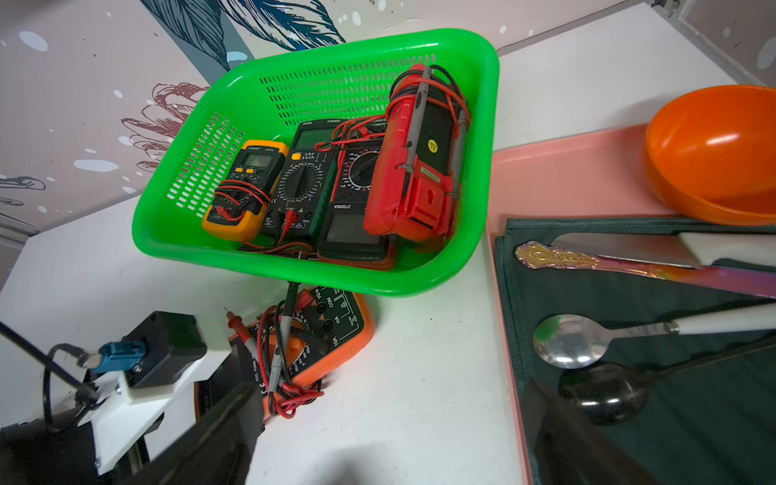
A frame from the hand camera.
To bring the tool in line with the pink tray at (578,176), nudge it right.
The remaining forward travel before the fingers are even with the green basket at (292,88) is 0.341 m.
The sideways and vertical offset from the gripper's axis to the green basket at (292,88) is 0.132 m left and 0.095 m up.
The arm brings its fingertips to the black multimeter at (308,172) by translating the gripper 0.095 m left, 0.014 m up and 0.245 m forward.
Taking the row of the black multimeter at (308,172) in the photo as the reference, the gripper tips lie below it.
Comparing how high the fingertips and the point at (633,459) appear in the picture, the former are higher.
